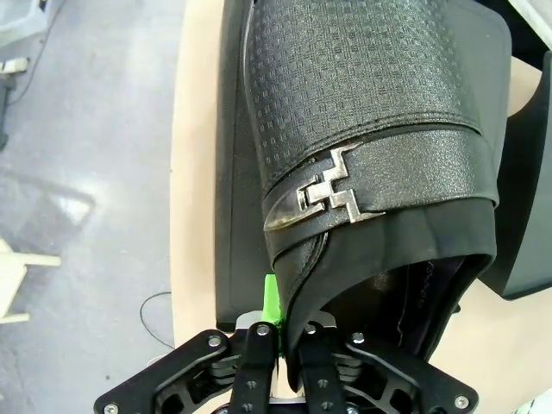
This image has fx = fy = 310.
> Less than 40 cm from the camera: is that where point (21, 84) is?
no
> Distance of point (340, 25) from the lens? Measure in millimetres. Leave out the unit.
92
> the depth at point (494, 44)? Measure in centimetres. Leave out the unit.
16.4
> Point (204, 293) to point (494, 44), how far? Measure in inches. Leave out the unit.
12.5
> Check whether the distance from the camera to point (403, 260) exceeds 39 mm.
yes
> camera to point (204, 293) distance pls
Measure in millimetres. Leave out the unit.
271
